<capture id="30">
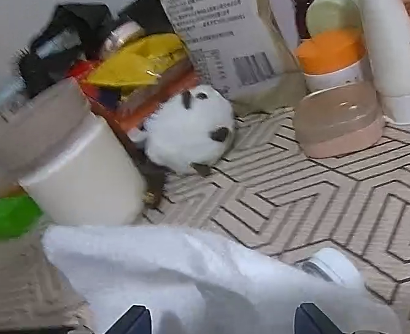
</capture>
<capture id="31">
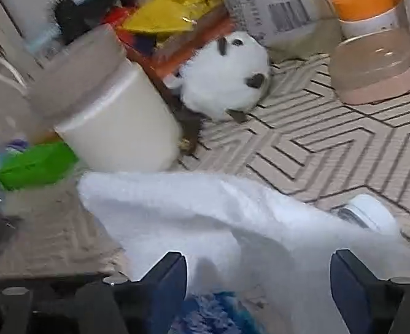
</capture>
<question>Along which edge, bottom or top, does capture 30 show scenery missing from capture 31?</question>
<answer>top</answer>
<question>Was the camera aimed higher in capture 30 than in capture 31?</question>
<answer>yes</answer>
